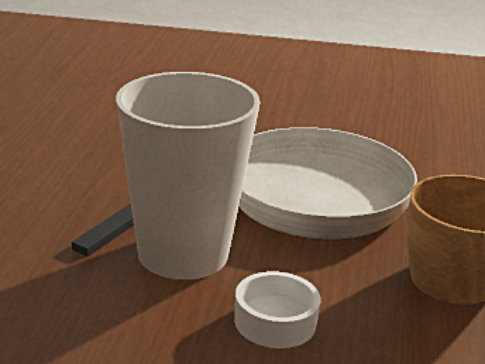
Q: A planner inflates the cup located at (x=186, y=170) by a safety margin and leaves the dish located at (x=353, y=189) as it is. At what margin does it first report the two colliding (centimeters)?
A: 2.7 centimeters
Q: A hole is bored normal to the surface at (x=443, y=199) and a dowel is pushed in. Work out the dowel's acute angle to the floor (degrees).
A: 5°
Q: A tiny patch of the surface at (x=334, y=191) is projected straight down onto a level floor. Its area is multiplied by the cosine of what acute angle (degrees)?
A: 0°
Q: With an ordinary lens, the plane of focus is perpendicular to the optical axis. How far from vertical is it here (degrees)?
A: 28°
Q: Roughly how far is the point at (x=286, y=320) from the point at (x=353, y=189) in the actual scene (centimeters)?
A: 18.9 centimeters
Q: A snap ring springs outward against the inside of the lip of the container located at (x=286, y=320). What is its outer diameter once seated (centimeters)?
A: 4.0 centimeters
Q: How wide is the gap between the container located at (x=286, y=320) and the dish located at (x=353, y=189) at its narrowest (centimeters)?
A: 6.6 centimeters
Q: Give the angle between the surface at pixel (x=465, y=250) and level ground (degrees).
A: 86°
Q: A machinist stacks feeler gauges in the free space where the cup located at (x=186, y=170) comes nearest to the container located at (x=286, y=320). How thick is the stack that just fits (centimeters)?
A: 3.2 centimeters
